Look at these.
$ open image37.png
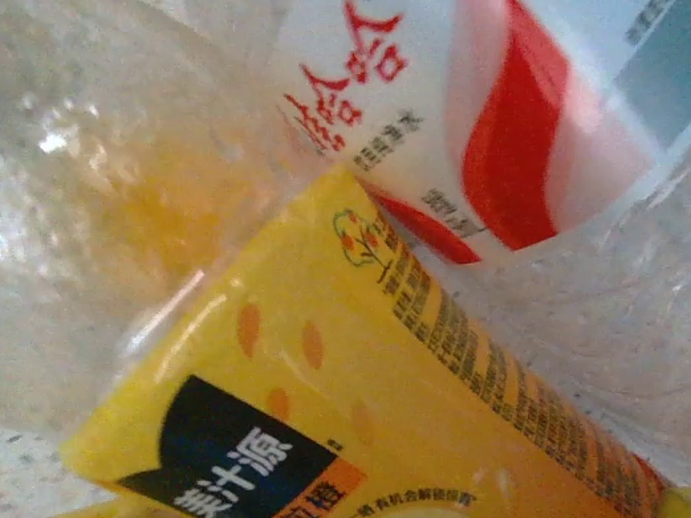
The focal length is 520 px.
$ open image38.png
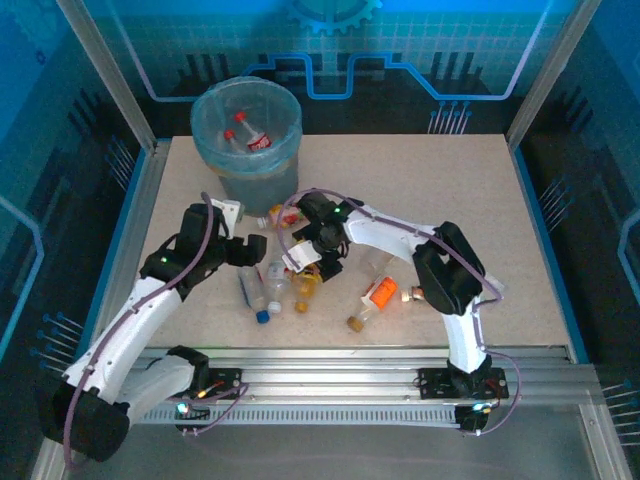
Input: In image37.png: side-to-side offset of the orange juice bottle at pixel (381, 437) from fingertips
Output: Left: 0.5 cm.
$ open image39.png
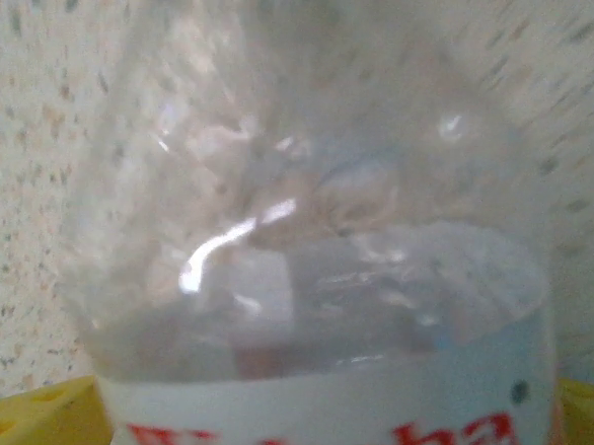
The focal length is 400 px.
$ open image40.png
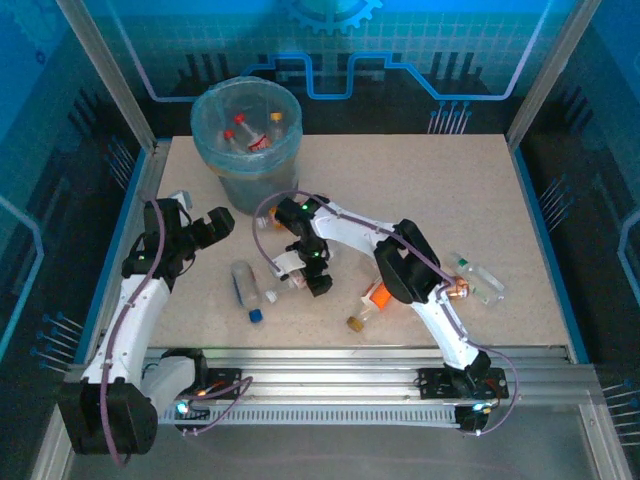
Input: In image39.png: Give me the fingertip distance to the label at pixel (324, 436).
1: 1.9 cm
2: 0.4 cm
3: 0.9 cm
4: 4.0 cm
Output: 4
